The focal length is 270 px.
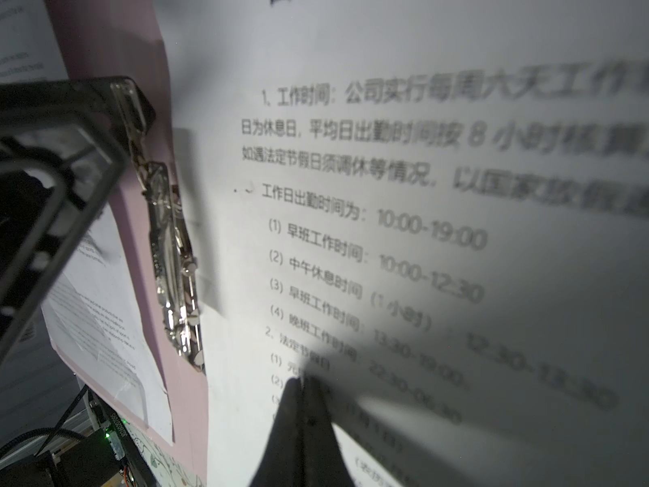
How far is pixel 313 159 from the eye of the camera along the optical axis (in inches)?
2.55

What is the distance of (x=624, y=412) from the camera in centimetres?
5.0

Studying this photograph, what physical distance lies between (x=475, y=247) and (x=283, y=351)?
71mm

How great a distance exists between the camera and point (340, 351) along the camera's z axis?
82 mm

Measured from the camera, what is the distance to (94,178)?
59 mm

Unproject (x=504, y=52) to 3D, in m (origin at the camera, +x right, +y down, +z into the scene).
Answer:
(0.027, -0.027, 0.044)

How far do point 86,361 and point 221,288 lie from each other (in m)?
0.239

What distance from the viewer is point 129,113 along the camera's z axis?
0.083 metres

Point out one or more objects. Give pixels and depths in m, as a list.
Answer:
- dark metal clip bar (172, 270): 0.104 m

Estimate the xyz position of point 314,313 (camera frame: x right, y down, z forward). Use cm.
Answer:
(-0.3, 2.0, 8.3)

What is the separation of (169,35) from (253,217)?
2.15 inches

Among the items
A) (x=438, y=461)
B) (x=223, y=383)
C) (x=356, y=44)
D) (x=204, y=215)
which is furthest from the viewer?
(x=223, y=383)

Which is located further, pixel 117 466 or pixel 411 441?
pixel 117 466

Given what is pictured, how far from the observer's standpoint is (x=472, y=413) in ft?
0.212

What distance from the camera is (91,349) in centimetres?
21.8

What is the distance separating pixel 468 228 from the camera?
5.3cm

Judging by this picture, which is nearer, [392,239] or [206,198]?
[392,239]

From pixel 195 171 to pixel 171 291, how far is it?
48 millimetres
